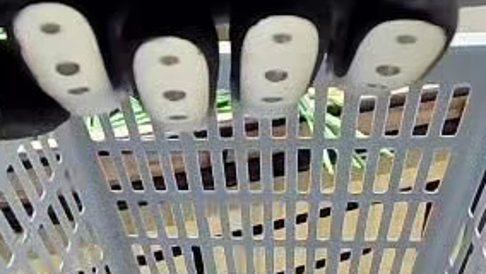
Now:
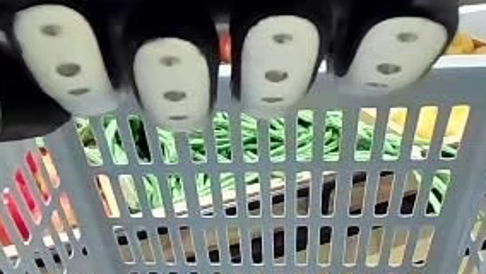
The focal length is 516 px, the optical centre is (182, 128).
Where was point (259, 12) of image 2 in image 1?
on the gripper
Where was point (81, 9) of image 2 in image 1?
on the gripper
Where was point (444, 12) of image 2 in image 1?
on the gripper
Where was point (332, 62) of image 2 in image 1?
on the gripper
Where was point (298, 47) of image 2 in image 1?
on the gripper
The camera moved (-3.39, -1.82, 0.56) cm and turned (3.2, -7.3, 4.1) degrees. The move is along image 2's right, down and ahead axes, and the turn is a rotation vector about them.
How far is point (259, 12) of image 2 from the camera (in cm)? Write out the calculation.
In image 1: it moves with the camera, so can't triangulate
Depth ≈ 7.2 cm
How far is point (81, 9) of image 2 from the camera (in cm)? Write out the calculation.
In image 1: it moves with the camera, so can't triangulate
Depth ≈ 7.2 cm
